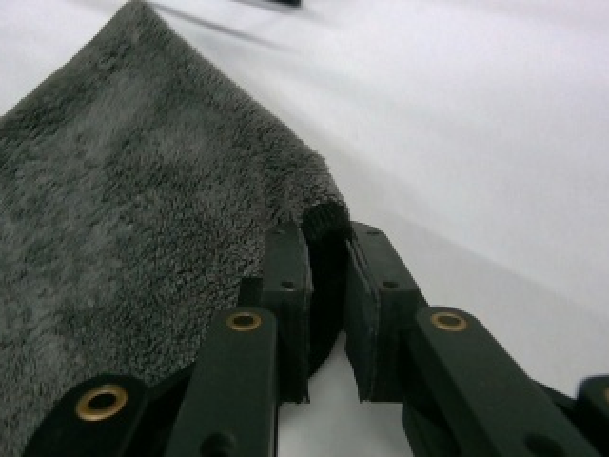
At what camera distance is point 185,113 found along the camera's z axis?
16.7 centimetres

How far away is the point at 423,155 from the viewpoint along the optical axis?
0.138 m

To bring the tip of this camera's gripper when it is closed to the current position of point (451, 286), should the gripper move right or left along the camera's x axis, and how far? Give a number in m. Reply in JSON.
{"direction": "right", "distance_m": 0.037}

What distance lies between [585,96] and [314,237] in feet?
0.335

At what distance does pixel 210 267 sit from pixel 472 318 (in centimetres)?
7.7

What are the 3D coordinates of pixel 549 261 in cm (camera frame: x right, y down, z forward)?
(6.5, 0.9, 11.3)

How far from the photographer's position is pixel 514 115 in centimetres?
13.8

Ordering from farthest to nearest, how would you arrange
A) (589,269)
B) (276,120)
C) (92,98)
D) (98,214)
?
(92,98), (98,214), (276,120), (589,269)

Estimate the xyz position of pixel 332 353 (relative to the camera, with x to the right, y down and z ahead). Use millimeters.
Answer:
(6, 29, 96)

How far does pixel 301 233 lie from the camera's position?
0.102 m

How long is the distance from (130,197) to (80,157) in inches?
1.54

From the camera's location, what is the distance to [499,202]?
12.4 centimetres

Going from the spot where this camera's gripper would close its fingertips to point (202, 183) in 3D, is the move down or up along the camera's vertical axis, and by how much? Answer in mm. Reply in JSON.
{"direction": "up", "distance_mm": 25}

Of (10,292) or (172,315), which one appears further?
(10,292)

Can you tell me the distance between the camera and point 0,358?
0.129 meters

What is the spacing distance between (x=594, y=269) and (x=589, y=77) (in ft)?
0.227

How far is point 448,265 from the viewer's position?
11.8 cm

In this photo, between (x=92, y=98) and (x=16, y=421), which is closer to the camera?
(x=16, y=421)

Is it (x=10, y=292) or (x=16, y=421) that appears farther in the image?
(x=10, y=292)

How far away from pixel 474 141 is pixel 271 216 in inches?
2.81

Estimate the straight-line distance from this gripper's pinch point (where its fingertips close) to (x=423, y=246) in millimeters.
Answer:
33

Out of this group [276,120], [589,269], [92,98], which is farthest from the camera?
[92,98]

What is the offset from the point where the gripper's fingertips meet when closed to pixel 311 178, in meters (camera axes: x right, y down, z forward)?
(-0.002, -0.023, 0.003)

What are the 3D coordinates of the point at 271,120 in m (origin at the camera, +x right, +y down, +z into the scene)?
(-0.011, -0.036, 0.139)

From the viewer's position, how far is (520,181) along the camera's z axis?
0.126 metres

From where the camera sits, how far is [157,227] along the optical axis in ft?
0.471

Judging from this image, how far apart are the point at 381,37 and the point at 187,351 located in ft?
0.468
